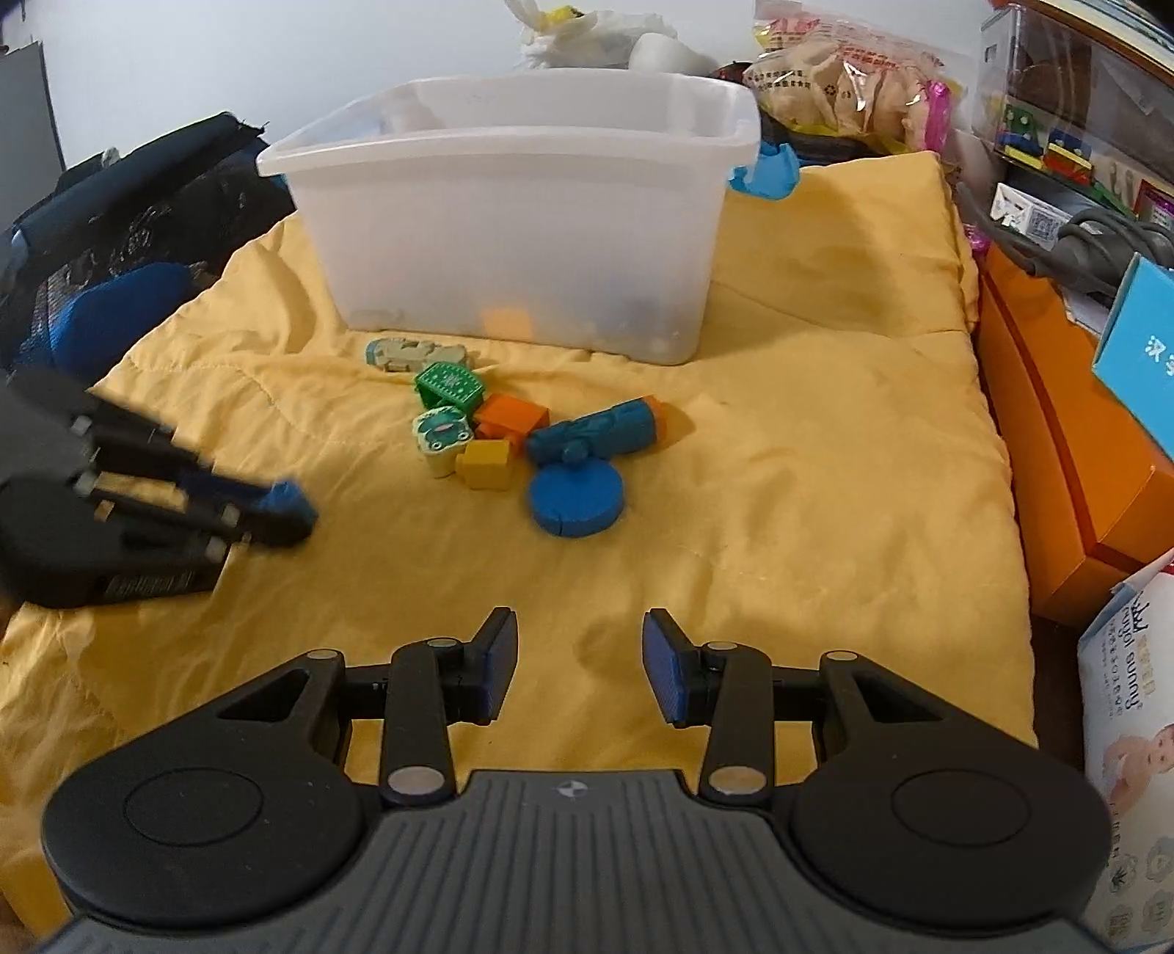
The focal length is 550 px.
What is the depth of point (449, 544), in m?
0.216
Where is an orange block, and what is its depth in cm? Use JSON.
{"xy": [512, 417], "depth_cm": 24.5}
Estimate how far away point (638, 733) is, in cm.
16.2
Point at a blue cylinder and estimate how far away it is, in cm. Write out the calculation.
Location: (595, 435)
Endpoints: (528, 457), (656, 420)
Size in the image = √((656 − 528)² + (457 − 420)²) = 133 px
True size ≈ 5.8 cm
Depth = focal length × true size ÷ size in the image = 550 × 5.8 ÷ 133 = 24.0 cm
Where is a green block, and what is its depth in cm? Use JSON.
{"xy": [448, 386], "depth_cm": 25.1}
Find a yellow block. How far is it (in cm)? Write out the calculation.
Location: (485, 464)
Endpoints: (486, 439), (486, 489)
Size in the image = 489 − 439 = 50 px
True size ≈ 2.1 cm
Depth = focal length × true size ÷ size in the image = 550 × 2.1 ÷ 50 = 23.1 cm
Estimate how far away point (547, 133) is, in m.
0.192
